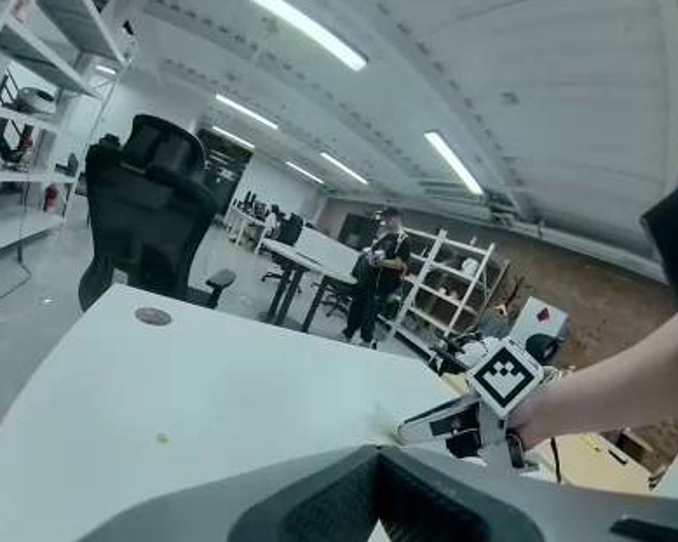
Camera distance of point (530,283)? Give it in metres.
About 3.27 m

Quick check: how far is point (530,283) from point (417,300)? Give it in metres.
About 1.87 m

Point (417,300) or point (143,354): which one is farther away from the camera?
Point (417,300)

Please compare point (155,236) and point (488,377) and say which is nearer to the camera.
Point (488,377)

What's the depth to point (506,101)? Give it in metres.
About 2.01 m

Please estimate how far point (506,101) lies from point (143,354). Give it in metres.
About 2.98 m

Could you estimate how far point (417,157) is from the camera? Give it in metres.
About 4.14 m

